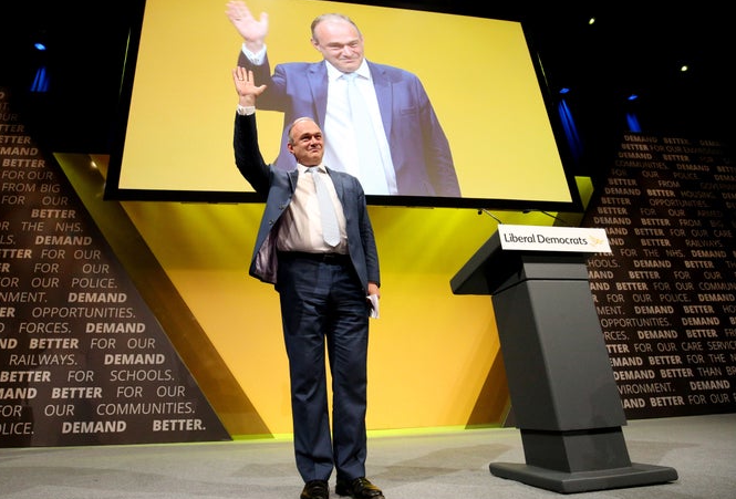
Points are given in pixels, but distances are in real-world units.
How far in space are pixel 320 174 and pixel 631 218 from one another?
12.2 feet

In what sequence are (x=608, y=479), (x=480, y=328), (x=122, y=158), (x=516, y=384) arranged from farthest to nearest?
(x=480, y=328)
(x=122, y=158)
(x=516, y=384)
(x=608, y=479)

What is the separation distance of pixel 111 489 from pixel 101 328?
6.40 feet

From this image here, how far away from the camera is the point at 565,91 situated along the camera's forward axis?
4.94m

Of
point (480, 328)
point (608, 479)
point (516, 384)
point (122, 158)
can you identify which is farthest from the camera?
point (480, 328)

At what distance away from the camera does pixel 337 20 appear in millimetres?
3808

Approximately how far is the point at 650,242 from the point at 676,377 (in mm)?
1190

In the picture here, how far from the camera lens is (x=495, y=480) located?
5.25 ft

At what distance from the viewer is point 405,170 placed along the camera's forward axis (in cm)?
343

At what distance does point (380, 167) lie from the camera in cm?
338

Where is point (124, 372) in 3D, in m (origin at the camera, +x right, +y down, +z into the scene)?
(-1.66, 0.84, 3.21)

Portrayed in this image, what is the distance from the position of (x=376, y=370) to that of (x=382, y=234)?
1.09 meters

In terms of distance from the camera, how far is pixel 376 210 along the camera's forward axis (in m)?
3.91

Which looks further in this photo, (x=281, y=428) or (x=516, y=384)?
(x=281, y=428)

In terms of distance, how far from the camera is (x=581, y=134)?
477 centimetres

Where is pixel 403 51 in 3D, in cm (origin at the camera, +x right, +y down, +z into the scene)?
(28, -160, 387)

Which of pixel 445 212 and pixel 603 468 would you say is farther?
pixel 445 212

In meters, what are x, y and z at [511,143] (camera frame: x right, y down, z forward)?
(1.13, -0.83, 3.77)

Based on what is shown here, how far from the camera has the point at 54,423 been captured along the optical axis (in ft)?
9.96

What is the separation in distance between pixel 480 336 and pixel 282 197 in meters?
2.69

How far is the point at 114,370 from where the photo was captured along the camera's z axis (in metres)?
3.20

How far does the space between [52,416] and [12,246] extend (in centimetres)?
128
